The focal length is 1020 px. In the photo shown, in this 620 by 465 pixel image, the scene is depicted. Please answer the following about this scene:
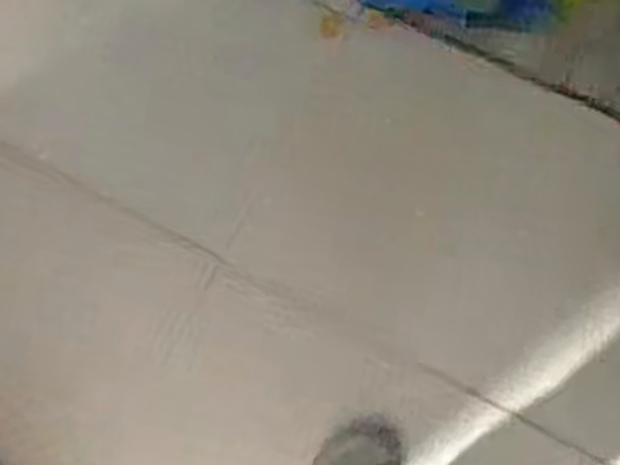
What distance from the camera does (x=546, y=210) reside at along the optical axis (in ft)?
4.48

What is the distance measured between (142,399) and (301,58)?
21.69 inches

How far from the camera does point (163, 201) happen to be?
1515 millimetres

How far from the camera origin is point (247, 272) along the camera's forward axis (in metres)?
1.53

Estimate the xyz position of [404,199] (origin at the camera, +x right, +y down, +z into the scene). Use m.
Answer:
(0.135, -0.047, 1.450)

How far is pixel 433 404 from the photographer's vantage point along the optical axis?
1.42m

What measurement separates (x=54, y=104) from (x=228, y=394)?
49.1 centimetres

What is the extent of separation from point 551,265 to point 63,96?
0.73 metres

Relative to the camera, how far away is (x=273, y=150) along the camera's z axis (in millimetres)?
1490

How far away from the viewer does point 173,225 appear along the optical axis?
1.52 metres

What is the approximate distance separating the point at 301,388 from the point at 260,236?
22.9 centimetres

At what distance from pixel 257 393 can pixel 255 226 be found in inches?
9.69

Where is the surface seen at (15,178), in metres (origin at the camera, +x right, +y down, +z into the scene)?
(-0.421, -0.080, 1.502)

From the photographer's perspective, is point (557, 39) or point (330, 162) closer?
point (557, 39)

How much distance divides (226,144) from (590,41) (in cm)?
53.9

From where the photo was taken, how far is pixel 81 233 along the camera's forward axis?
151.8 cm

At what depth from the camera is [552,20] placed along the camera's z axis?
4.227 ft

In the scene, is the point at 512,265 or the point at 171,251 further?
the point at 171,251

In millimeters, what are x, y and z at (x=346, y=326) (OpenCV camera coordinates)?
(54, 137, 1503)

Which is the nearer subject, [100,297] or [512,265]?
[512,265]

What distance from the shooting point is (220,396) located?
5.072ft
